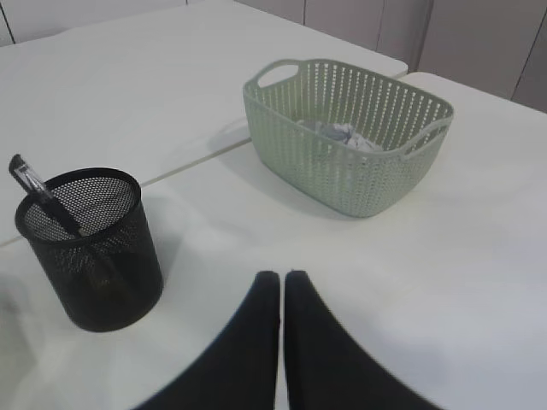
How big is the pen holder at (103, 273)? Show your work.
Physical span ≈ 12.7 cm
Edges: (60, 176), (142, 316)
Apparent span = √((142 - 60)² + (316 - 176)²) = 162 px
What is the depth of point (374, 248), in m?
0.404
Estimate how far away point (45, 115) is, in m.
0.614
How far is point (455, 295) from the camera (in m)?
0.361
